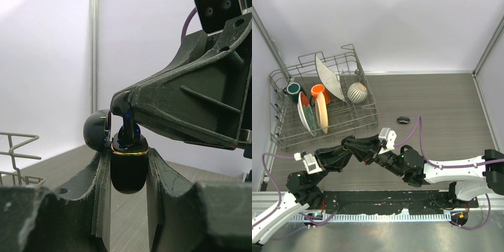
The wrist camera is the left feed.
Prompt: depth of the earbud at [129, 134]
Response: Approx. 0.119m.

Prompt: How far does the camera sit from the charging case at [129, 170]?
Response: Approx. 0.119m.

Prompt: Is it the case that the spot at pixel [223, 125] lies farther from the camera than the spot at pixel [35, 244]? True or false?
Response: True.

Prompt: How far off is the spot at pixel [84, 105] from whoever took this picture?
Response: Approx. 1.021m.

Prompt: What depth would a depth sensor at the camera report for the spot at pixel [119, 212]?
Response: Approx. 0.529m.

